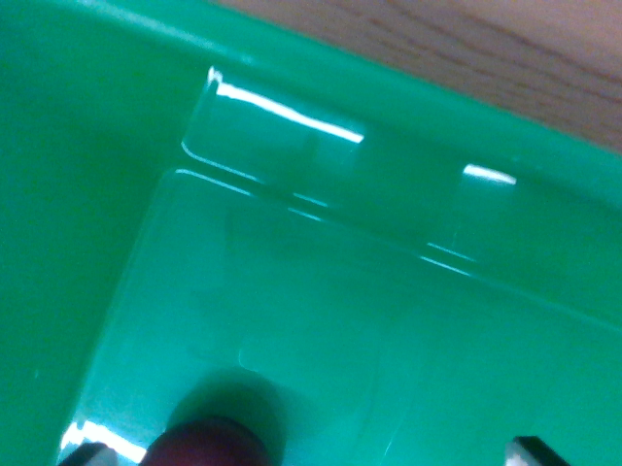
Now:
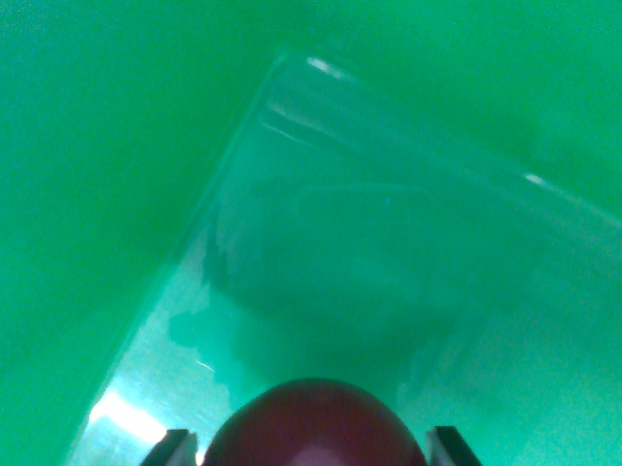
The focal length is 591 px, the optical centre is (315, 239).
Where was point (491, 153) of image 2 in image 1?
[329, 220]
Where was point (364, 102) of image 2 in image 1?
[233, 195]
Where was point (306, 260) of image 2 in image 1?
[206, 315]
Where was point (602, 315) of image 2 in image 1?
[426, 326]
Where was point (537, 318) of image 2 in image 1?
[381, 335]
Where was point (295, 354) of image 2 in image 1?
[207, 386]
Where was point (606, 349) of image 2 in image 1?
[434, 351]
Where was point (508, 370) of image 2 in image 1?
[365, 375]
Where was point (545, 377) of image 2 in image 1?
[392, 377]
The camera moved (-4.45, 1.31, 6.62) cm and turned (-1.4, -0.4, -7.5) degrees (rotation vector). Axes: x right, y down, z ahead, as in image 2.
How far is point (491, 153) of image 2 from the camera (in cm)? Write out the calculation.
Match in image 1: (329, 220)
Lens distortion: small
With the camera's turn undone = (329, 220) rotated by (1.4, 0.4, 7.5) degrees = (336, 208)
Parallax in x = 336 - 491 = -155 px
Pixels from centre = 336 - 315 = 21 px
Depth = (focal length * move right - pixels from centre * move ahead) / parallax = (591 * (-4.45) - 21 * 6.62) / (-155) = (-2629.95 - 139.02) / (-155) = -2768.97 / (-155) = 17.9 cm
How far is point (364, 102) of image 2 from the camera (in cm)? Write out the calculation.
Match in image 1: (233, 195)
Lens distortion: small
With the camera's turn undone = (233, 195) rotated by (1.4, 0.4, 7.5) degrees = (244, 170)
Parallax in x = 244 - 364 = -120 px
Pixels from centre = 244 - 315 = -71 px
Depth = (focal length * move right - pixels from centre * move ahead) / parallax = (591 * (-4.45) - (-71) * 6.62) / (-120) = (-2629.95 - (-470.02)) / (-120) = -2159.93 / (-120) = 18.0 cm
